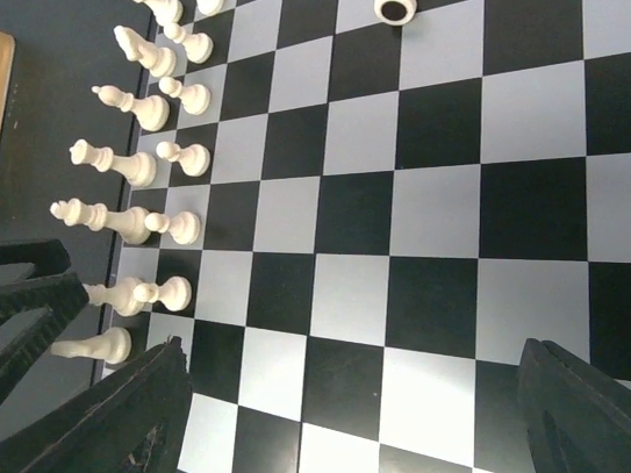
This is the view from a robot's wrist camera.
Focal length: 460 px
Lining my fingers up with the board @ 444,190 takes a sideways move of 3.2 cm right.
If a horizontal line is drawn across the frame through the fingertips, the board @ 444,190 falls above it.
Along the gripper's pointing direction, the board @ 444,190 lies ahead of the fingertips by 7.3 cm.
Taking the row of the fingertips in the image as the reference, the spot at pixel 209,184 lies above it.
